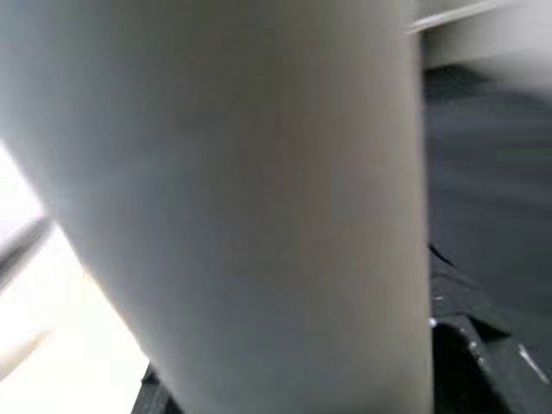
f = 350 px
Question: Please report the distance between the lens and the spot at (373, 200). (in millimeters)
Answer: 53mm

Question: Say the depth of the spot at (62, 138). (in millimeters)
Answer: 45mm

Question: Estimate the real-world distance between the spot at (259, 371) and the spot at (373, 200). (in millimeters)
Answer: 35mm

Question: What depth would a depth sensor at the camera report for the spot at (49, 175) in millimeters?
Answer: 49mm

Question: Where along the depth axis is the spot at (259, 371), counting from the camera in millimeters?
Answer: 61mm

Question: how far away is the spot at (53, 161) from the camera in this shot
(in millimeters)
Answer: 47mm

